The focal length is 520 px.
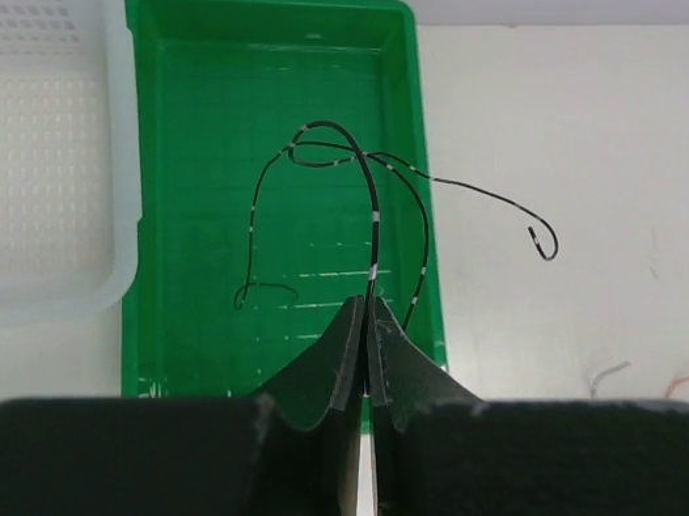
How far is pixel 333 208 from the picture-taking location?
48.0 cm

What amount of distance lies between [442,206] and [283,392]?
0.438 meters

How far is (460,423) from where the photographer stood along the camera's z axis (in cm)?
3.1

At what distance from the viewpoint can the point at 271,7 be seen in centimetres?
44.1

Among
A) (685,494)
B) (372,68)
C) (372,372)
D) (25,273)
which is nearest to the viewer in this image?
(685,494)

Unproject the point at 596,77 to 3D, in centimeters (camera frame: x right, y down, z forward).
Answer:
(27.7, -19.9, 55.3)

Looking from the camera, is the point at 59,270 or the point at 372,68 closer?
the point at 59,270

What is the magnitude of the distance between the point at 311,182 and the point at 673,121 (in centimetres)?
42.2

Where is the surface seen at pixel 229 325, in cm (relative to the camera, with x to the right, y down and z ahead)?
(-10.2, 5.9, 44.9)

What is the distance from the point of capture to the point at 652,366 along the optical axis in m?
0.508

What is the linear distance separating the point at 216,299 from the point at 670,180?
496mm

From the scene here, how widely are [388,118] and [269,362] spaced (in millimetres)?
253

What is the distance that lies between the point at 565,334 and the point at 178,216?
38.3cm

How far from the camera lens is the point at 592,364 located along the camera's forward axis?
498 millimetres

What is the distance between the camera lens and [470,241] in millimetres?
499

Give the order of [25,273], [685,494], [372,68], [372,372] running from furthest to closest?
[372,68], [25,273], [372,372], [685,494]

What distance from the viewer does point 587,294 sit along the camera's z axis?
20.08 inches

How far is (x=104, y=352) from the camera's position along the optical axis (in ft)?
1.426

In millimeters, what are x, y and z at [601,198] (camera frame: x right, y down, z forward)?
(269, -63, 531)

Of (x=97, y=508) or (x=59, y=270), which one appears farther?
(x=59, y=270)

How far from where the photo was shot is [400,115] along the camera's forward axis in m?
0.473

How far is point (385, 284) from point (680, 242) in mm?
335

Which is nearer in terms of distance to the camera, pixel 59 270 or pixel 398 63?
pixel 59 270
